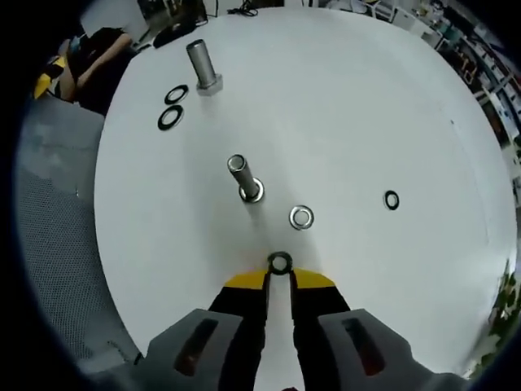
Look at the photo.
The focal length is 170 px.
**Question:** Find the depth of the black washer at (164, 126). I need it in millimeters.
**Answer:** 156mm from the camera.

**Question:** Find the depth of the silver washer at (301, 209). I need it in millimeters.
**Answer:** 134mm from the camera.

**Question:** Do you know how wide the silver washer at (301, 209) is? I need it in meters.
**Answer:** It measures about 0.019m.

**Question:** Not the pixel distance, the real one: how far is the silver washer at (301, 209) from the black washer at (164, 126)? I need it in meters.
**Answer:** Best guess: 0.172m.

